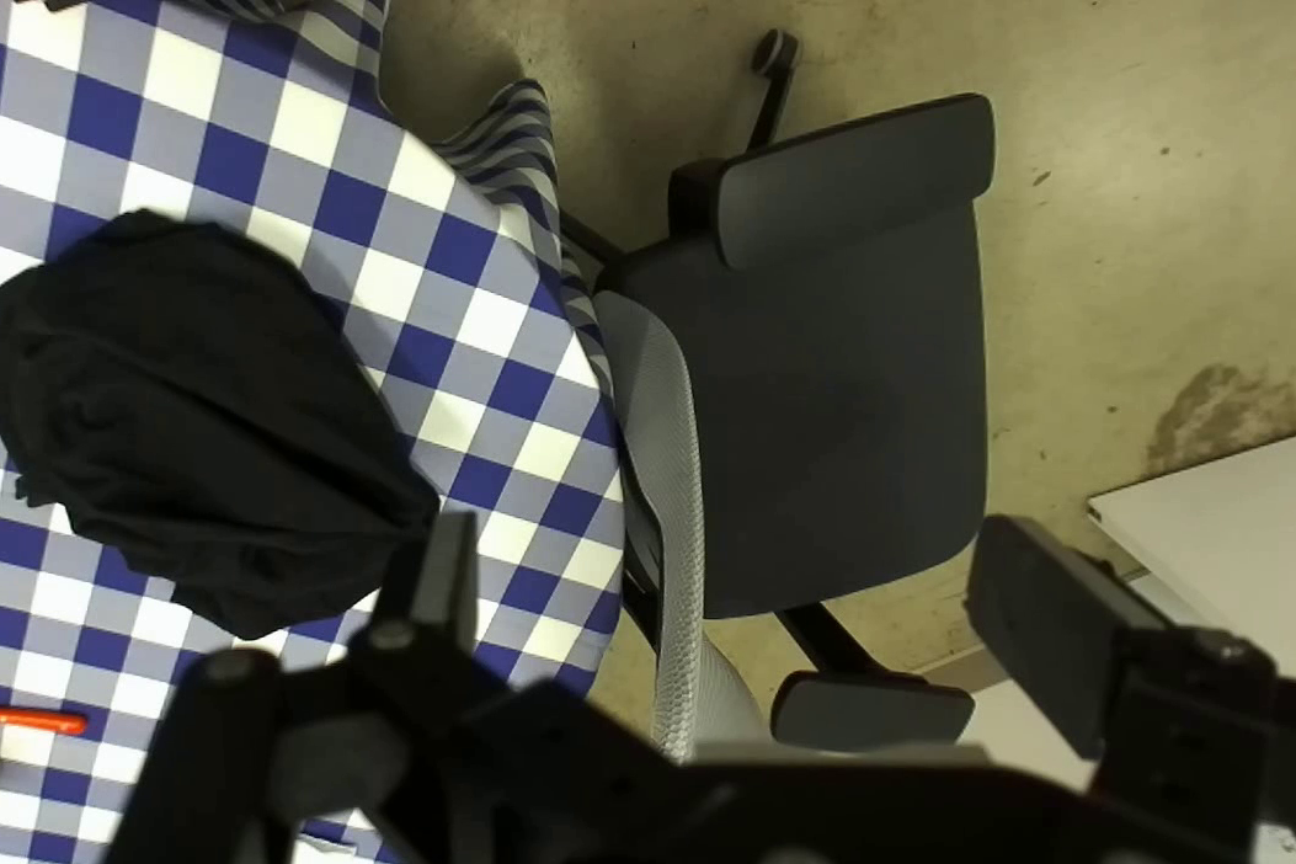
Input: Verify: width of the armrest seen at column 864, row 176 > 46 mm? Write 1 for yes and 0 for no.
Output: 1
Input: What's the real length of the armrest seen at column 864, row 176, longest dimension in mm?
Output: Probably 275 mm.
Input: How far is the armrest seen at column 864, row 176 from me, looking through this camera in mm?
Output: About 823 mm from the camera.
